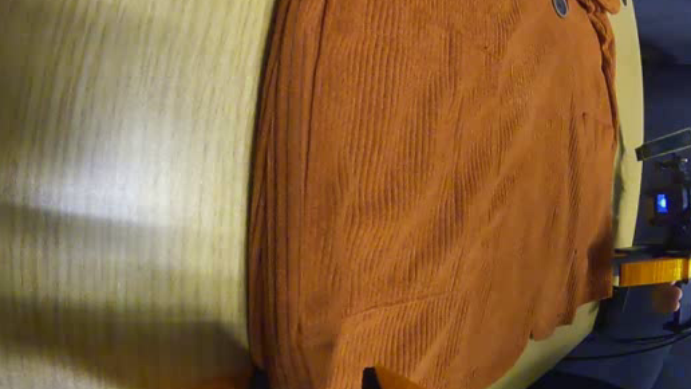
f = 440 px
How far is the pale wooden counter at pixel (0, 113) from where the picture was taken (cm)? Format: JSON
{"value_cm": 7.3}
how far away is pixel (135, 185) from the camera in this shot
Give it in cm. Format: JSON
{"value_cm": 9.8}
Say how far the pale wooden counter at pixel (0, 113) is from pixel (364, 258). Give it in cm. Format: JSON
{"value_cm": 11.6}
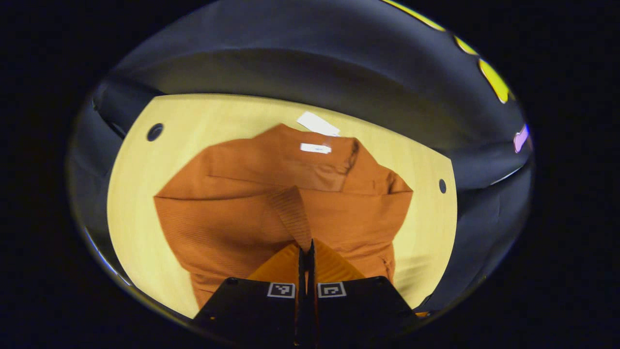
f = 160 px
How far is pixel (426, 118) from where the picture was taken (cm)? Format: JSON
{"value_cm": 24.4}
how far away is pixel (189, 169) from the camera in this shot
Give it in cm. Format: JSON
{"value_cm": 19.8}
Say how far pixel (189, 169) is from pixel (312, 72). Give it in cm. Format: JSON
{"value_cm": 26.4}
